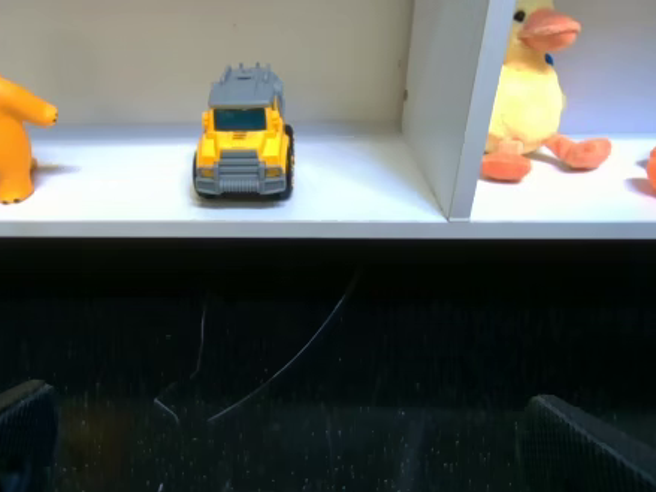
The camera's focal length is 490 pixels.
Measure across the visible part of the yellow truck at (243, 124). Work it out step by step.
True size ≈ 8.6 cm
Edges: (242, 197), (245, 68)
Apparent size = √((245 − 242)² + (197 − 68)²) = 129 px
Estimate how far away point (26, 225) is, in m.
0.312
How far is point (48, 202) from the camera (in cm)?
33.1
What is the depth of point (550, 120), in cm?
33.4
